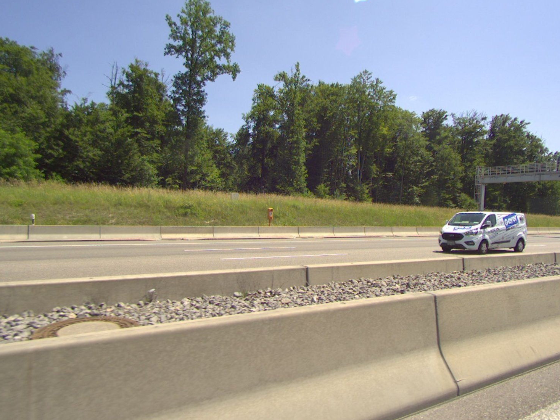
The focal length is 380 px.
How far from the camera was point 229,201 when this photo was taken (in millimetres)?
33387

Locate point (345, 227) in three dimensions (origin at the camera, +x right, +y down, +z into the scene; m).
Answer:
(5.39, 1.46, 31.63)

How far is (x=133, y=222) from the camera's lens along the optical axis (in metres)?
25.8

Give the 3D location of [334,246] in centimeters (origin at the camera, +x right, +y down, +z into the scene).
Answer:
(265, 172, 1836)

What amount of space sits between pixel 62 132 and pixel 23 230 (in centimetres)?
2372

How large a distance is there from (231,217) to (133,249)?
641 inches

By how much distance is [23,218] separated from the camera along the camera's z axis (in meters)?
22.5

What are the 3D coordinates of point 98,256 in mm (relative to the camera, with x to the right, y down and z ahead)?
(-5935, 1467, 12038)

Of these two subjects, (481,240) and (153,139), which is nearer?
(481,240)

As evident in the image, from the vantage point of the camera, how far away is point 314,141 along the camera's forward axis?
6279 cm

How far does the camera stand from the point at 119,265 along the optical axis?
10218 mm

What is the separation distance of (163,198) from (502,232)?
2310 centimetres

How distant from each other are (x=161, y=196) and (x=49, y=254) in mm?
18207

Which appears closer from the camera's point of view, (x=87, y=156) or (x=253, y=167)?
(x=87, y=156)

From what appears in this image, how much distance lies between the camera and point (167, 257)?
12301 mm

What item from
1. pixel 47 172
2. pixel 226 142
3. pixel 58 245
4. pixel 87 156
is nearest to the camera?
pixel 58 245

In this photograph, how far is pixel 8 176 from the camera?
31531 mm

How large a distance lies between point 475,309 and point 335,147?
7489cm

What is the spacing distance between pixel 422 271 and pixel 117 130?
42940 mm

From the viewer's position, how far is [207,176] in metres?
63.2

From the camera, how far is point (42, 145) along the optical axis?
36.8 m

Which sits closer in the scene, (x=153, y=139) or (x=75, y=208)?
(x=75, y=208)

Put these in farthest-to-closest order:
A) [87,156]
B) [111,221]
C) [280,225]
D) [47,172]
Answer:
[87,156]
[47,172]
[280,225]
[111,221]
